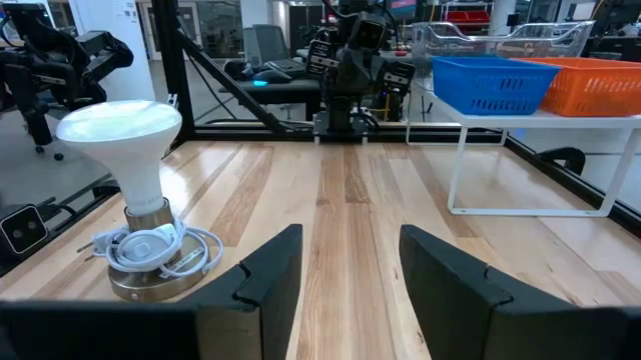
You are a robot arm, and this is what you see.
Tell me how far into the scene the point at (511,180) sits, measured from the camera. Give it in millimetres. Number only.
555
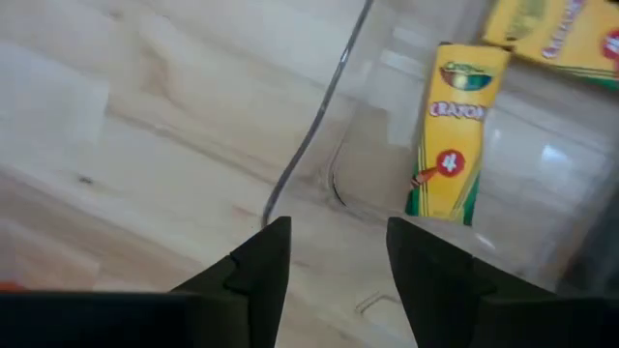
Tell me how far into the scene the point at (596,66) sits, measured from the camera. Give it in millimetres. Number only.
168
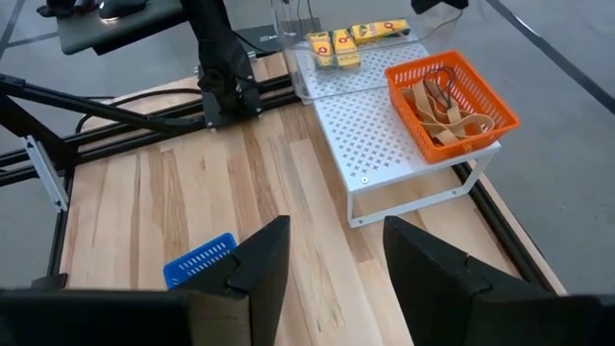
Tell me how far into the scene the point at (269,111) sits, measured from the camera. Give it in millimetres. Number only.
693
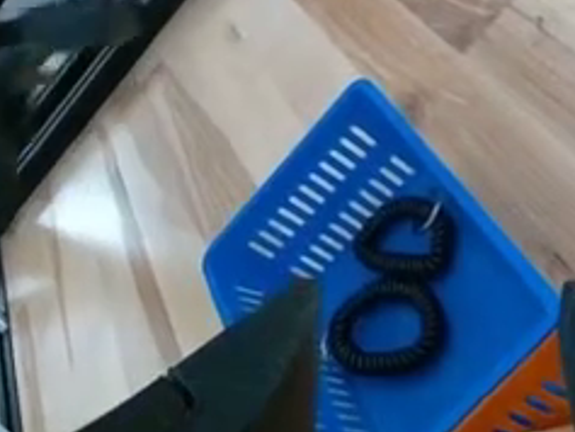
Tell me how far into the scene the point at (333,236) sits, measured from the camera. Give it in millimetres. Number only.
372
